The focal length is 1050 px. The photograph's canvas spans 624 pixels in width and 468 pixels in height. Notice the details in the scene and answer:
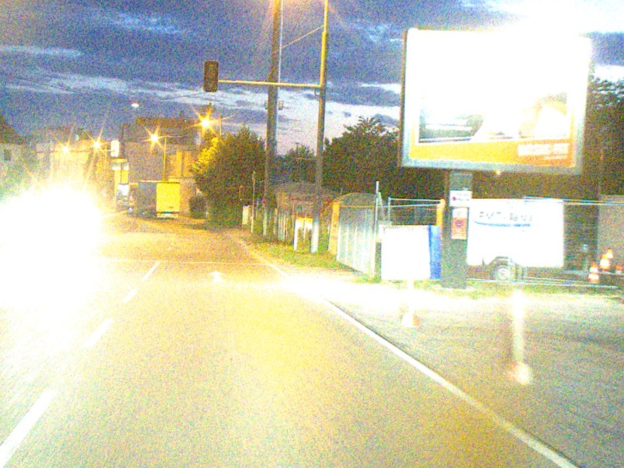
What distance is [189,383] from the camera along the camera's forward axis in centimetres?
961

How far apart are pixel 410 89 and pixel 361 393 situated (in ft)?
46.8

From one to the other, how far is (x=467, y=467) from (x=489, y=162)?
16892 millimetres

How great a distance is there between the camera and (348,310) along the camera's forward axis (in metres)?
18.3

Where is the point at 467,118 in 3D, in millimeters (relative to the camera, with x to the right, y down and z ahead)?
(3355, -2403, 23152)

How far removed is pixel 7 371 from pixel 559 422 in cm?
509

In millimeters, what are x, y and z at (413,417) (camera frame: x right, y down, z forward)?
(785, 1365, 8336)

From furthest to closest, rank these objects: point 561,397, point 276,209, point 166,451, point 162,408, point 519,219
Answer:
1. point 276,209
2. point 519,219
3. point 561,397
4. point 162,408
5. point 166,451

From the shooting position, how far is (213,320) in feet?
50.1

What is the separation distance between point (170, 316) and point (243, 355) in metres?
4.43

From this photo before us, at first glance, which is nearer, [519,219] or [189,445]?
[189,445]

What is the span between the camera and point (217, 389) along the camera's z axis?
364 inches

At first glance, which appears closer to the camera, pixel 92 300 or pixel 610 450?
pixel 610 450

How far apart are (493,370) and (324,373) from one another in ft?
6.58

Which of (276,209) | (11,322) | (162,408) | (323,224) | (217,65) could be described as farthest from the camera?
(276,209)

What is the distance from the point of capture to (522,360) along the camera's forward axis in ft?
40.3

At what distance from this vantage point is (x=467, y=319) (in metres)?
17.4

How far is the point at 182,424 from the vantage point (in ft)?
25.4

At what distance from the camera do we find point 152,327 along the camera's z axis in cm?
1409

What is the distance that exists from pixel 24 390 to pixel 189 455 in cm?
263

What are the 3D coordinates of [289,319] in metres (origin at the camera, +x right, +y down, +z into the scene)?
(-0.35, 1.23, 15.88)

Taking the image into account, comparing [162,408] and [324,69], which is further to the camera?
[324,69]

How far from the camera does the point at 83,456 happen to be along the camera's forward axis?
261 inches
